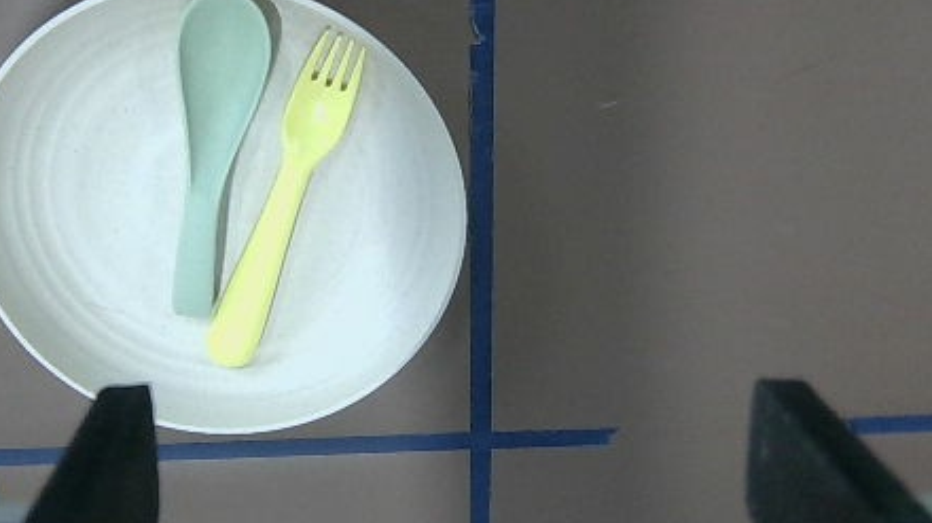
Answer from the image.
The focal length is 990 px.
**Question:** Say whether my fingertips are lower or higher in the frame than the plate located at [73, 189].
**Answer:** Lower

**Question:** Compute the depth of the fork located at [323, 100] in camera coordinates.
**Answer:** Approx. 38.3 centimetres

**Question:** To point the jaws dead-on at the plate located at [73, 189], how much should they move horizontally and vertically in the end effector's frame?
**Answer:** Left 14.2 centimetres / down 2.2 centimetres

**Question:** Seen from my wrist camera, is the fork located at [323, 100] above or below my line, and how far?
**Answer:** Up 1.7 centimetres

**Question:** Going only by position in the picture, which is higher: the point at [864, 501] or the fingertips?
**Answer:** The fingertips

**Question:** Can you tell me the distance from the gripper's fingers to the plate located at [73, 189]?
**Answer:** Approx. 28.3 centimetres

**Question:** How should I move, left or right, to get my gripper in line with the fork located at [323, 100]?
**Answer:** Left

